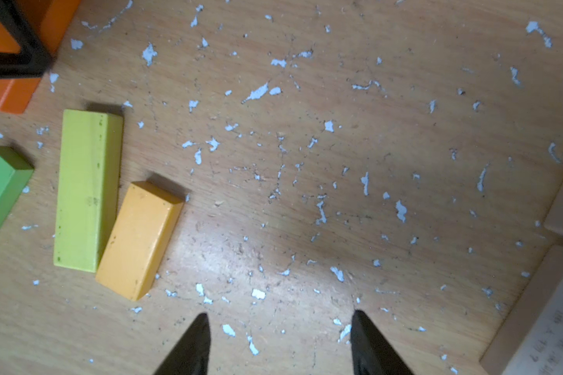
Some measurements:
[request] What distance is the pale wood plank at (x=558, y=322) from the robot's fingertips?
[reply] 146 mm, roughly.
